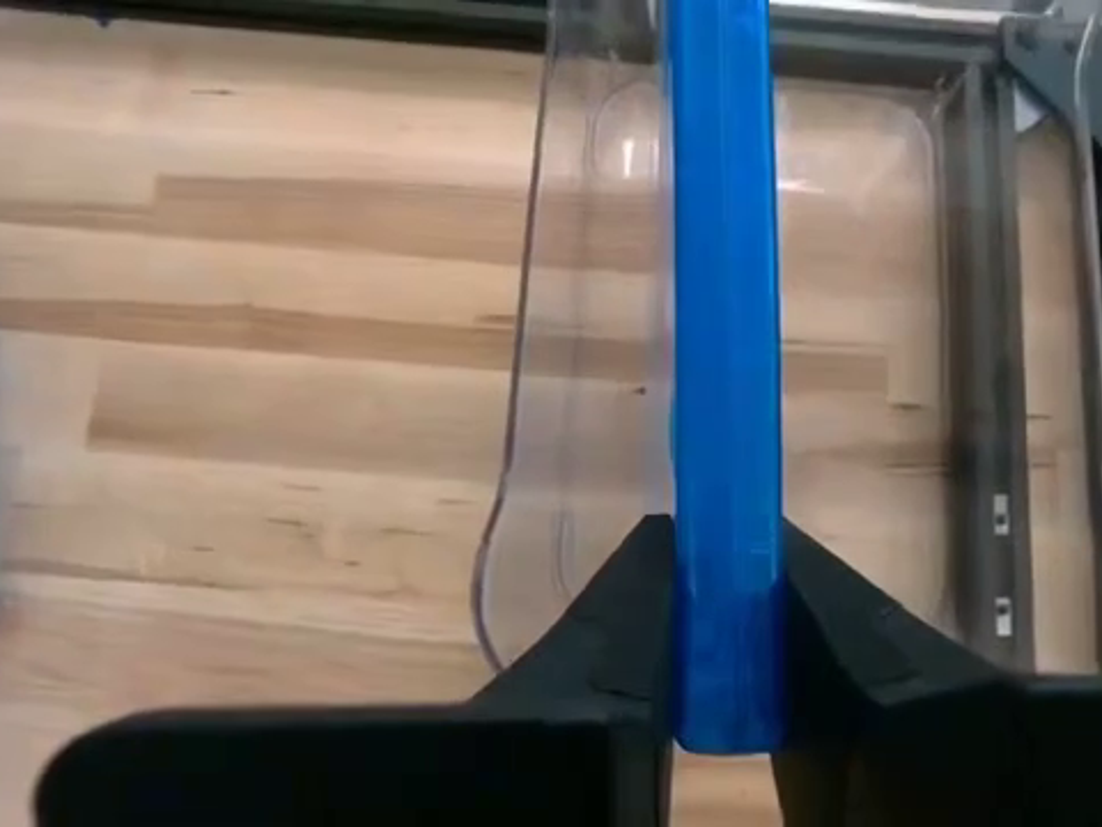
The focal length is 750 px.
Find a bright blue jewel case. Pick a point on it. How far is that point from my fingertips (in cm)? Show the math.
Where the fingertips would meet: pixel (708, 544), depth ≈ 10.9 cm
Bright blue jewel case: pixel (719, 322), depth ≈ 9.3 cm
Forward = object depth − fingertip depth = 9.3 − 10.9 = -1.6 cm
Right of the fingertips ≈ 0.0 cm
Down from the fingertips ≈ -3.0 cm
Distance = √(forward² + right² + down²) = √((-1.6)² + 0.0² + (-3.0)²) = 3.4 cm
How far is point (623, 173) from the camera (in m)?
0.312
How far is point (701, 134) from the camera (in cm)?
9.8
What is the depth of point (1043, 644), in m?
0.269
